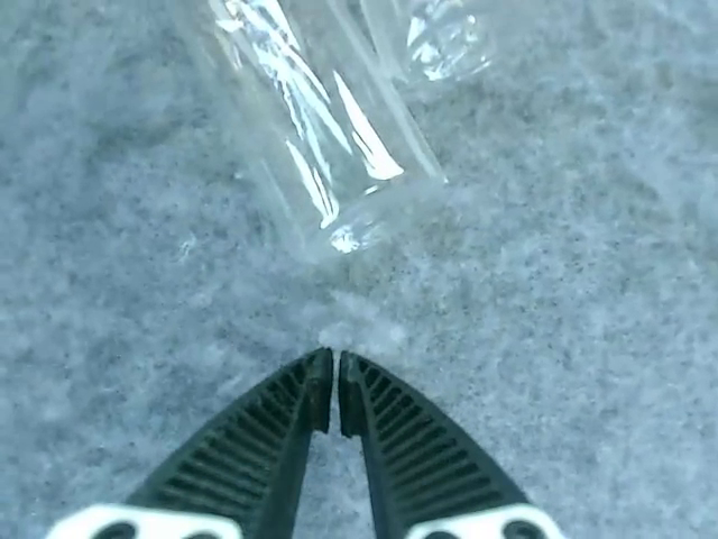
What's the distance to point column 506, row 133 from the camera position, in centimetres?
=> Its depth is about 14 cm.
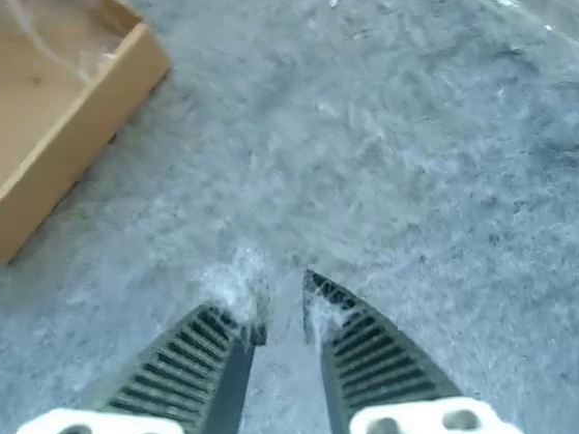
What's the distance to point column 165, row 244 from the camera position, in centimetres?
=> Its depth is about 25 cm.
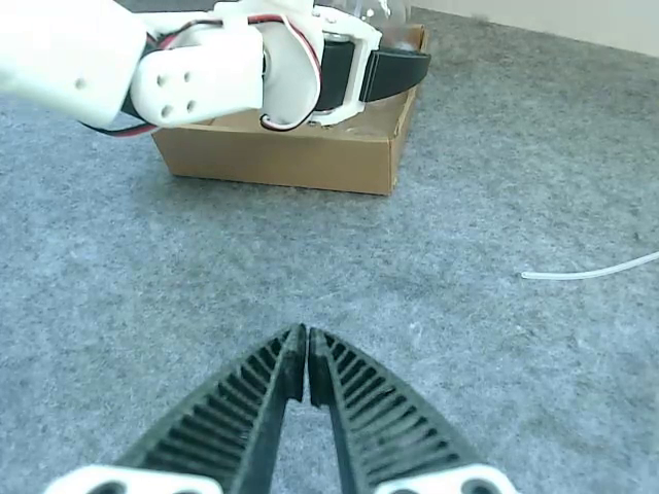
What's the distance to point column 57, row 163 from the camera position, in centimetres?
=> Its depth is about 33 cm.
